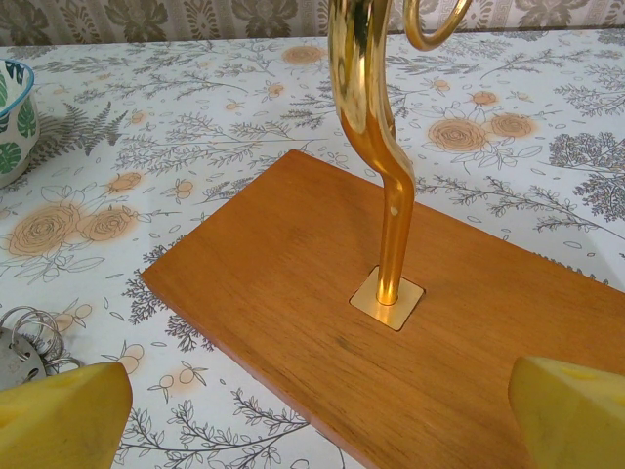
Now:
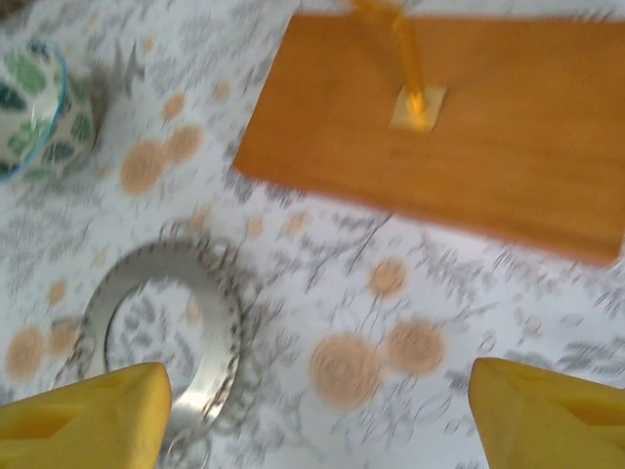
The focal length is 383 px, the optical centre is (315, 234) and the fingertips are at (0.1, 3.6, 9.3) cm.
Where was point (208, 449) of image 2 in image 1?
out of view
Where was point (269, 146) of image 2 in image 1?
[197, 267]
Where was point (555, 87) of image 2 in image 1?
[549, 336]
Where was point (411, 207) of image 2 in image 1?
[338, 424]
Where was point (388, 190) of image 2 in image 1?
[315, 386]
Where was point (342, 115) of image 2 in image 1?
[297, 270]
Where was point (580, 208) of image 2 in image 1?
out of view
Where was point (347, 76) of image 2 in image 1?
[320, 230]
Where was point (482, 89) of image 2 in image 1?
[466, 307]
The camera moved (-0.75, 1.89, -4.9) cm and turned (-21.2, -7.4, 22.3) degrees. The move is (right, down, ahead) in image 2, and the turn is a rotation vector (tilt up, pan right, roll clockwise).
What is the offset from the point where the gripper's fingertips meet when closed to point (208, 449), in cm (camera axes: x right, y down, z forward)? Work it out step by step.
In image 1: out of view, so can't triangulate
Depth by eye: about 22.3 cm
Right of the camera: about -6.3 cm
Down from the camera: about 12.7 cm
From the fingertips = (right, down, depth) - fingertips = (-6.3, 12.7, 22.3) - (0.1, 3.6, 9.3) = (-6.4, 9.1, 13.0) cm
Between the fingers? no
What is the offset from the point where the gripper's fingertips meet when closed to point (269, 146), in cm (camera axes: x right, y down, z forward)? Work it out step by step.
In image 1: (197, 267)
Lens distortion: small
Corrected for the turn = (197, 267) rotated by (21.2, 7.4, -22.3) degrees = (241, 160)
Shift in x = 241 - 269 = -28 px
Pixels from centre = 241 - 315 = -74 px
Depth = (focal length * move right - pixels from centre * move ahead) / shift = (383 * (-0.75) - (-74) * (-4.9)) / (-28) = (-287.25 - 362.6) / (-28) = -649.85 / (-28) = 23.2 cm
Right of the camera = (x - centre x) * depth / focal length = (269 - 315) * 23.2 / 383 = -2.8 cm
Down from the camera = (y - centre y) * depth / focal length = (146 - 234) * 23.2 / 383 = -5.3 cm
From the fingertips = (right, down, depth) - fingertips = (-2.8, -5.3, 23.2) - (0.1, 3.6, 9.3) = (-2.9, -8.9, 13.9) cm
Between the fingers? no
